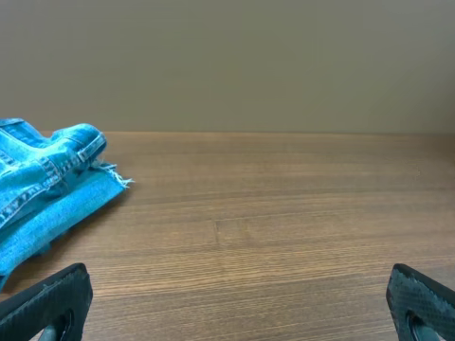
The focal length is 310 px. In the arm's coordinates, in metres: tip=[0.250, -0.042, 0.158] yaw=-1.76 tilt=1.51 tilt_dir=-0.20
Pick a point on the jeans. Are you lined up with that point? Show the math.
Jeans: at (26, 183)
Going straight down, the gripper lands: below the image
Error right in the image ≈ -0.212 m
Error up in the image ≈ 0.201 m
Image right, in the arm's axes = (cos(yaw), sin(yaw)) = (cos(-1.76), sin(-1.76)) = (-0.188, -0.982)
Image up, in the arm's axes = (-sin(yaw), cos(yaw)) = (0.982, -0.188)
Move = error right × image right + error up × image up = -0.212 × (-0.188, -0.982) + 0.201 × (0.982, -0.188) = (0.237, 0.170) m
Target = tip + move = (0.250, -0.042) + (0.237, 0.170) = (0.487, 0.128) m
Length of the move = √(0.237² + 0.170²) = 0.292 m
Lined up (within 0.02 m)? 0.292 ≥ 0.02, so no
